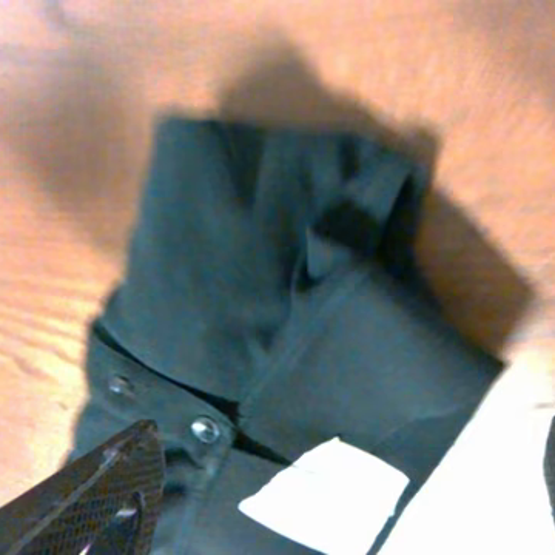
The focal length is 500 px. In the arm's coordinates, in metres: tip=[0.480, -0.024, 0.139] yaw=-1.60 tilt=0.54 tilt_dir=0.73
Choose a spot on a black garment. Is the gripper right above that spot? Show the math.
Black garment: pixel (273, 344)
Spot straight below the gripper: (454, 355)
Gap right in the picture ≈ -0.072 m
Gap up in the picture ≈ 0.002 m
Picture right, in the arm's axes = (cos(yaw), sin(yaw)) = (cos(-1.60), sin(-1.60)) = (-0.029, -1.000)
Picture up, in the arm's axes = (-sin(yaw), cos(yaw)) = (1.000, -0.029)
Move = gap right * picture right + gap up * picture up = -0.072 * (-0.029, -1.000) + 0.002 * (1.000, -0.029) = (0.004, 0.072) m
New position = tip + move = (0.480, -0.024) + (0.004, 0.072) = (0.484, 0.048) m
Distance to move = sqrt(0.004^2 + 0.072^2) = 0.072 m
Lined up (within 0.02 m)? 0.072 >= 0.02, so no
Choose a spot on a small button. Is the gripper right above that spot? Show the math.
Small button: pixel (205, 430)
Spot straight below the gripper: (454, 355)
Gap right in the picture ≈ -0.103 m
Gap up in the picture ≈ -0.038 m
Picture right, in the arm's axes = (cos(yaw), sin(yaw)) = (cos(-1.60), sin(-1.60)) = (-0.029, -1.000)
Picture up, in the arm's axes = (-sin(yaw), cos(yaw)) = (1.000, -0.029)
Move = gap right * picture right + gap up * picture up = -0.103 * (-0.029, -1.000) + (-0.038) * (1.000, -0.029) = (-0.035, 0.104) m
New position = tip + move = (0.480, -0.024) + (-0.035, 0.104) = (0.445, 0.080) m
Distance to move = sqrt((-0.035)^2 + 0.104^2) = 0.110 m
Lined up (within 0.02 m)? 0.110 >= 0.02, so no
